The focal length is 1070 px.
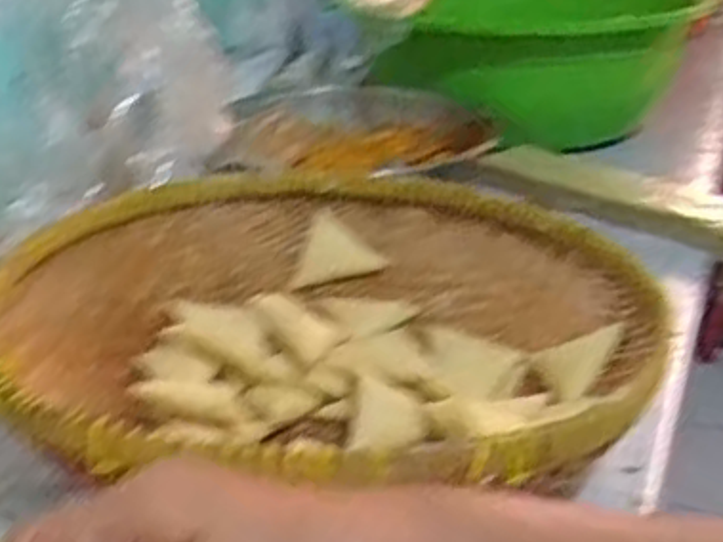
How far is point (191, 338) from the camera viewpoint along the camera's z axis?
2.434ft

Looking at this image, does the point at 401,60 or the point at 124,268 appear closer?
the point at 124,268

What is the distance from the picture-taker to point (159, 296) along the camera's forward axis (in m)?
0.850

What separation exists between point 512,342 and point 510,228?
9.9 cm

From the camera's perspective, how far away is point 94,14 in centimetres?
96.6

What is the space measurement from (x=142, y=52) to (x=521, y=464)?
48.7 cm

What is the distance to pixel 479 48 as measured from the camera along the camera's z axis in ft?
4.000

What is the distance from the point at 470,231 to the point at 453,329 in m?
0.083

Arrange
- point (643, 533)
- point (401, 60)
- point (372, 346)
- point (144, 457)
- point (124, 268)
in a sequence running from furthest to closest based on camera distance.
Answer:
point (401, 60)
point (124, 268)
point (372, 346)
point (144, 457)
point (643, 533)

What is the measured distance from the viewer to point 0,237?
0.948 meters

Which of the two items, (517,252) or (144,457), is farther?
(517,252)

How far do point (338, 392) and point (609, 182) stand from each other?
1.549 ft

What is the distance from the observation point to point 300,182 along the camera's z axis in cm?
93.1

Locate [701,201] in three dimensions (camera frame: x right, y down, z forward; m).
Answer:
(0.315, -0.065, 1.037)

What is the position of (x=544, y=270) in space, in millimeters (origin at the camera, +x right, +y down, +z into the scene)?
(137, -1, 826)

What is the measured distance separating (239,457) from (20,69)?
1.893 ft

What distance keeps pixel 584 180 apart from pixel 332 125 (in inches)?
10.16

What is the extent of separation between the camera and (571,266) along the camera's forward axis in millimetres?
814

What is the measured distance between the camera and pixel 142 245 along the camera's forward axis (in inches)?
32.95

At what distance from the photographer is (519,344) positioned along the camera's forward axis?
804mm

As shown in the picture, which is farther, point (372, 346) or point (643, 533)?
point (372, 346)

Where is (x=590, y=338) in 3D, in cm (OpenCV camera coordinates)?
(15.9, 4.7, 76.8)

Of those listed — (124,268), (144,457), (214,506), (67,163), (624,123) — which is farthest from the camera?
(624,123)
